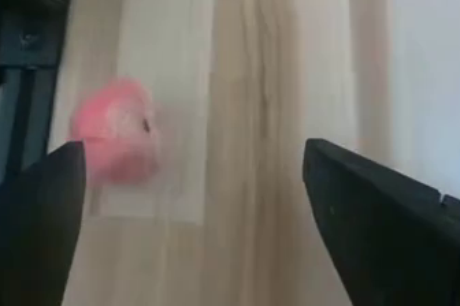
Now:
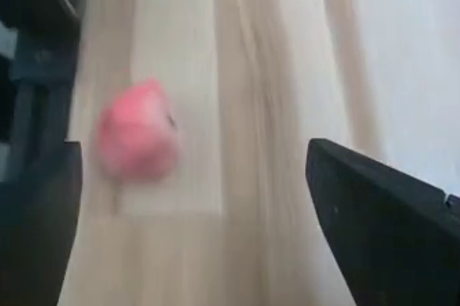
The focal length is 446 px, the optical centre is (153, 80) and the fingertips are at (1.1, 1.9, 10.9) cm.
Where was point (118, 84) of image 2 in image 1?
[103, 71]
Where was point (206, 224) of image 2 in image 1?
[189, 230]
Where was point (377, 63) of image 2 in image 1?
[404, 50]
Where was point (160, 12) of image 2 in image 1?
out of view
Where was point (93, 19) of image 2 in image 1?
out of view
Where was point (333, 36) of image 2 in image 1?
[353, 16]
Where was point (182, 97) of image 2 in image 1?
[170, 87]
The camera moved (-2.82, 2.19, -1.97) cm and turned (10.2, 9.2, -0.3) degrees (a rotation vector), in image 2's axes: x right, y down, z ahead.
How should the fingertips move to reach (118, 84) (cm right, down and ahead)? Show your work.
In image 1: (103, 71)
Lens distortion: small
With the camera's turn undone = (103, 71) rotated by (-10.2, -9.2, 0.3) degrees = (27, 152)
Parallax in x = 27 - 118 = -91 px
Pixels from centre = 27 - 153 = -126 px
Depth = (focal length · move right - pixels from centre · move ahead) / parallax = (446 · (-2.82) - (-126) · (-1.97)) / (-91) = (-1257.72 - 248.22) / (-91) = -1505.94 / (-91) = 16.5 cm
Right of the camera = (x - centre x) · depth / focal length = (118 - 153) · 16.5 / 446 = -1.3 cm
Down from the camera = (y - centre y) · depth / focal length = (84 - 80) · 16.5 / 446 = 0.1 cm
From the fingertips = (right, down, depth) - fingertips = (-1.3, 0.1, 16.5) - (1.1, 1.9, 10.9) = (-2.4, -1.8, 5.6) cm
Would closing now pinch that exact spot? no
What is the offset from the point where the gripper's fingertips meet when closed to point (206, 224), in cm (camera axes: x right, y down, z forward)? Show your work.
In image 1: (189, 230)
Lens distortion: small
With the camera's turn undone = (189, 230) rotated by (-10.2, -9.2, 0.3) degrees = (116, 325)
Parallax in y = 325 - 224 = 101 px
Pixels from centre = 325 - 80 = 245 px
Depth = (focal length · move down - pixels from centre · move ahead) / parallax = (446 · 2.19 - 245 · (-1.97)) / 101 = (976.74 - (-482.65)) / 101 = 1459.39 / 101 = 14.4 cm
Right of the camera = (x - centre x) · depth / focal length = (206 - 153) · 14.4 / 446 = 1.7 cm
Down from the camera = (y - centre y) · depth / focal length = (224 - 80) · 14.4 / 446 = 4.6 cm
From the fingertips = (right, down, depth) - fingertips = (1.7, 4.6, 14.4) - (1.1, 1.9, 10.9) = (0.6, 2.7, 3.5) cm
Would closing now pinch that exact spot? no
